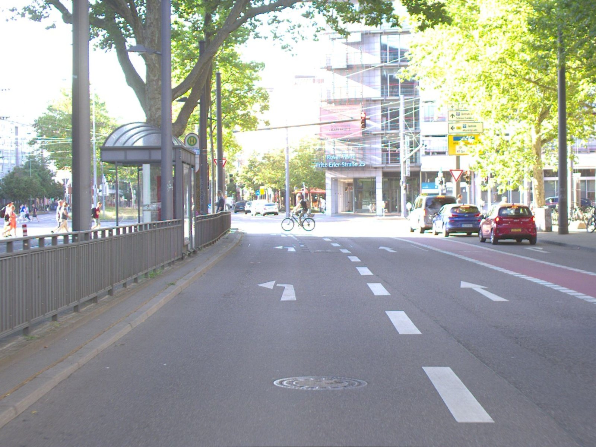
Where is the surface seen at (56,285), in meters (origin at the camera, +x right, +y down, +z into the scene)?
(-2.51, 0.64, 13.29)

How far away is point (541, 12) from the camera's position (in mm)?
57067

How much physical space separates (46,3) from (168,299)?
26.1m

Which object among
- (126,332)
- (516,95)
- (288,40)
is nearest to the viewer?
(126,332)

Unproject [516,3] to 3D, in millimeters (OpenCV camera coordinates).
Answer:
(9265, -9262, 54011)

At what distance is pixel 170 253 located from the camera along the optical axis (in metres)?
24.4

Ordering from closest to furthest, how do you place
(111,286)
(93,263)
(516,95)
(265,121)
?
(93,263)
(111,286)
(265,121)
(516,95)

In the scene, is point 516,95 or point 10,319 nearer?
point 10,319

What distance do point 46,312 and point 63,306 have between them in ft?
2.91

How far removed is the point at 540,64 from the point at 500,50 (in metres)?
6.16

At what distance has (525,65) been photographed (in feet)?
204

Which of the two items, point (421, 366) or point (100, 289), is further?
point (100, 289)

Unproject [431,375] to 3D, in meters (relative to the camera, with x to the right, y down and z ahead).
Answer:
(1.19, 1.34, 11.29)

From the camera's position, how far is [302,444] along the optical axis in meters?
8.09

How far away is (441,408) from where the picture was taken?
373 inches

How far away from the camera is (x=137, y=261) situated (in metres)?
19.7

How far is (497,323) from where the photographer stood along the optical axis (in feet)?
53.2

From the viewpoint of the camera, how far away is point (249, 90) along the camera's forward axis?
57894 millimetres

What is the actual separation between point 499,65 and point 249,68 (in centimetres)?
1128

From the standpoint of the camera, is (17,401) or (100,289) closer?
(17,401)

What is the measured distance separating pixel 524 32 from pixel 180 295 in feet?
124

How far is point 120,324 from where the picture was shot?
15.0 meters

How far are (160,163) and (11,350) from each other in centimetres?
2052
